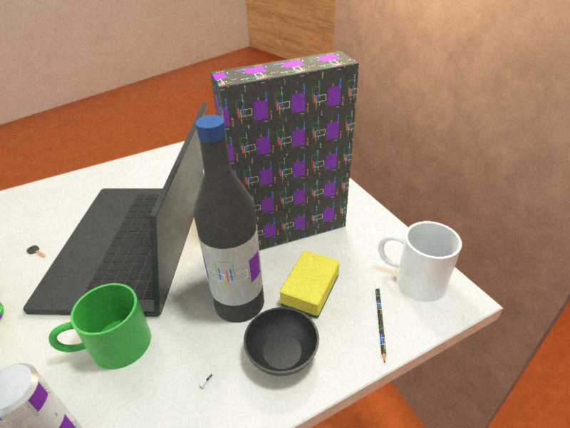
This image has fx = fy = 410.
<question>What's the depth to the sponge at (310, 283)?
1. 15.2 centimetres
2. 30.3 centimetres
3. 120.2 centimetres
4. 60.4 centimetres</question>
<answer>4.</answer>
<question>Measured from the camera, is the mug at (104, 317) farther than the laptop at (126, 240)?
1. Yes
2. No</question>
<answer>2.</answer>
<question>Between the surface at (428, 269) and the surface at (38, 420), what's closest to the camera?
1. the surface at (38, 420)
2. the surface at (428, 269)</question>
<answer>1.</answer>
<question>Depth reading at the box at (291, 140)?
1. 96.4 centimetres
2. 155.8 centimetres
3. 59.7 centimetres</question>
<answer>3.</answer>
<question>From this vantage point, how far off is the surface at (274, 191)?
1. 145.2 centimetres
2. 96.5 centimetres
3. 64.2 centimetres
4. 42.7 centimetres</question>
<answer>3.</answer>
<question>Give an estimate of the distance between the surface at (274, 191) and the mug at (104, 317).
1. 30.7 centimetres
2. 59.0 centimetres</question>
<answer>1.</answer>
<question>Distance of the surface at (439, 90) from the lens?
1. 80.7 centimetres
2. 37.9 centimetres</question>
<answer>1.</answer>
<question>How far is the laptop at (126, 240) away from the box at (291, 140)?
1. 8.7 centimetres
2. 34.9 centimetres
3. 17.4 centimetres</question>
<answer>2.</answer>
